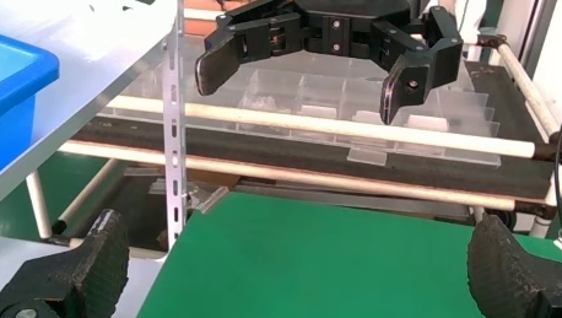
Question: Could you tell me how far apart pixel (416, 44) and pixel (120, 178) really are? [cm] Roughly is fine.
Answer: 166

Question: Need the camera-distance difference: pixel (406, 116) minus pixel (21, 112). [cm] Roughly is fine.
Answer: 79

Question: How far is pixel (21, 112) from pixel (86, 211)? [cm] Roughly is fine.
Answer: 135

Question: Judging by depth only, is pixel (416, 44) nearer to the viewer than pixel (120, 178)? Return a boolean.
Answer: true

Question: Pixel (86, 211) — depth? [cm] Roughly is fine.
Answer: 163

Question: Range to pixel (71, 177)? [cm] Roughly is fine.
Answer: 216

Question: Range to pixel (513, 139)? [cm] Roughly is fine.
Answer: 107

